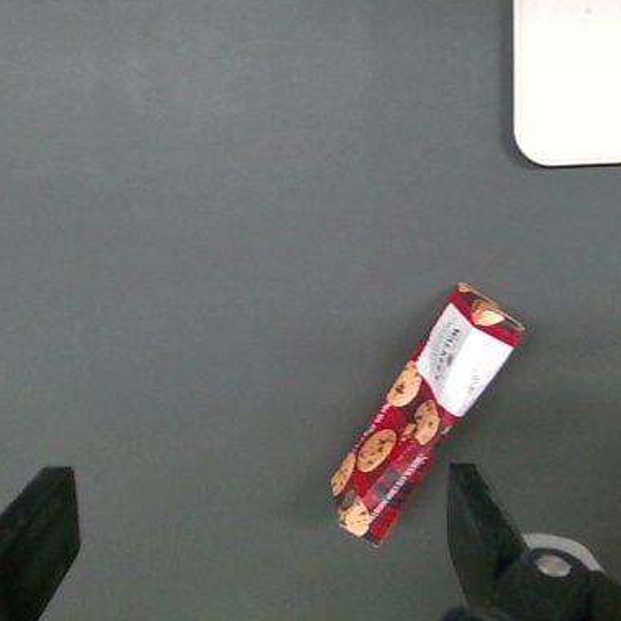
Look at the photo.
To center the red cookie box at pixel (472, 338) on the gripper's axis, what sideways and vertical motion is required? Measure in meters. right: 0.153 m; down: 0.069 m
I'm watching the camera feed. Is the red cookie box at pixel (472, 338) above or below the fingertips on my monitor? above
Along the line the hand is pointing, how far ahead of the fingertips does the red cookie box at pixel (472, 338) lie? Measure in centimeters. 35.4 cm
